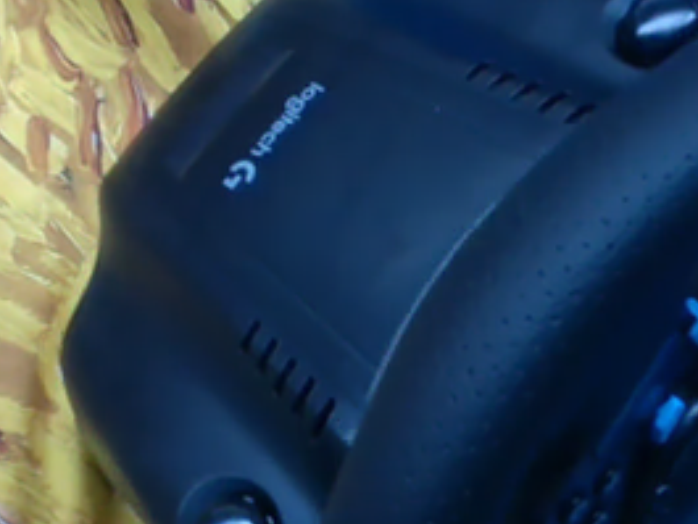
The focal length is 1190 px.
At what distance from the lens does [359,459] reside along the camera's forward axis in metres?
0.228

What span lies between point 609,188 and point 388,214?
139 mm

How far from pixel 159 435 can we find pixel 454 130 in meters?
0.135

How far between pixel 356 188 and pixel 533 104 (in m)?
0.059

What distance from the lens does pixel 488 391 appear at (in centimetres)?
21.6

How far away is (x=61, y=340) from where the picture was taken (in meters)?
0.436

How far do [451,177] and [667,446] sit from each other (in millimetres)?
101

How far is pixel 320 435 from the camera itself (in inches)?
13.14

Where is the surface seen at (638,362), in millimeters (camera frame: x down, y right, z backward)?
(24, 70, -283)

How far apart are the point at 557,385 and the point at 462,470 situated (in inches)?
0.92

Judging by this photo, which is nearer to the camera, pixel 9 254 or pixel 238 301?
pixel 238 301

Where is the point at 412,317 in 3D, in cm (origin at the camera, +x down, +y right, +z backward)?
(1.1, 1.3, -23.5)

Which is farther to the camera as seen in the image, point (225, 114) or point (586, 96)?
point (225, 114)

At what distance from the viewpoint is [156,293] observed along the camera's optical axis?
1.303ft

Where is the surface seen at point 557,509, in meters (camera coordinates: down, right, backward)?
(0.058, 0.049, -0.278)

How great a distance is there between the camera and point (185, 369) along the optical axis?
38.0cm

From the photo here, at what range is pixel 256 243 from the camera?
0.377 meters

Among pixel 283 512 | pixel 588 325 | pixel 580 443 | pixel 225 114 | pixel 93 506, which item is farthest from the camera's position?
pixel 93 506

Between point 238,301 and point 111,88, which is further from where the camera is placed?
point 111,88

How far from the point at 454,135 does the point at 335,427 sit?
0.314 feet

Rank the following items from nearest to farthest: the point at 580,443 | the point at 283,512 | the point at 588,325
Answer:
the point at 588,325
the point at 580,443
the point at 283,512

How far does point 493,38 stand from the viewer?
38.8 centimetres

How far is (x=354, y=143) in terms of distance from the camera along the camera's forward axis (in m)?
0.376
